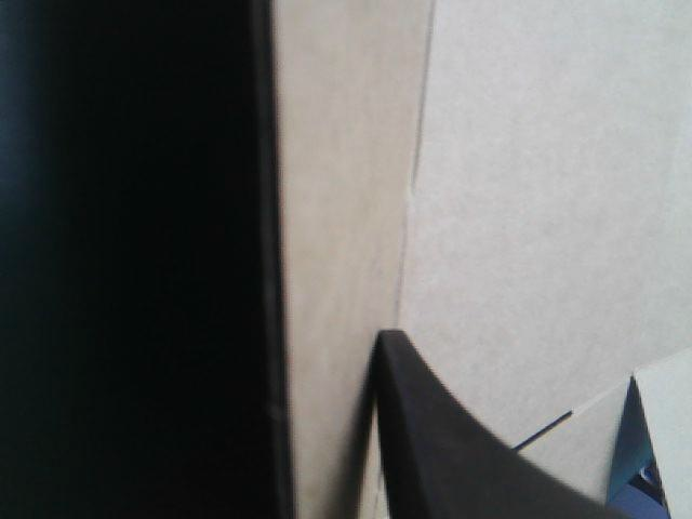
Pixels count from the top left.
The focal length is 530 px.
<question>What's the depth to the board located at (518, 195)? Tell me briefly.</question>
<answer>Estimated at 16.8 centimetres.</answer>
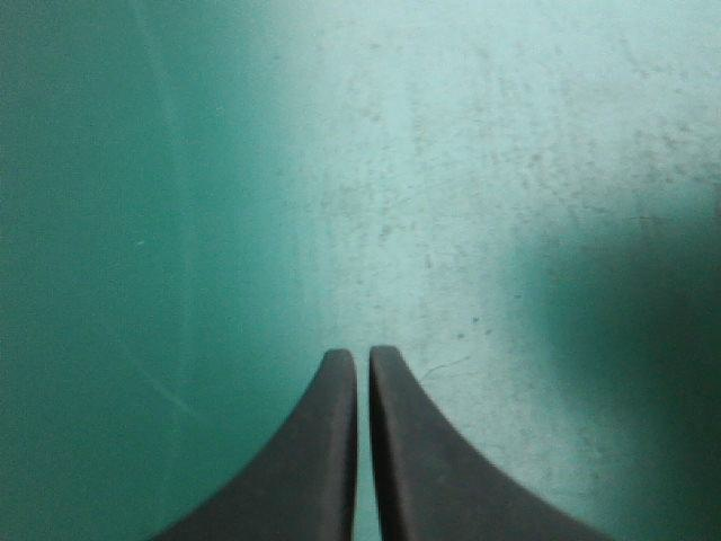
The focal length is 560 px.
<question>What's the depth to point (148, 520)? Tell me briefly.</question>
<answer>Estimated at 29.3 centimetres.</answer>
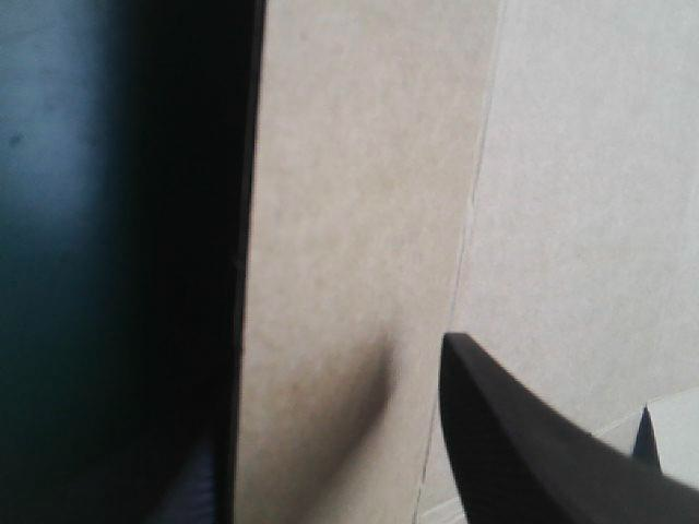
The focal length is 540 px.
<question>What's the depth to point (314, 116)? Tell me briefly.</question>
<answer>Estimated at 8.2 centimetres.</answer>
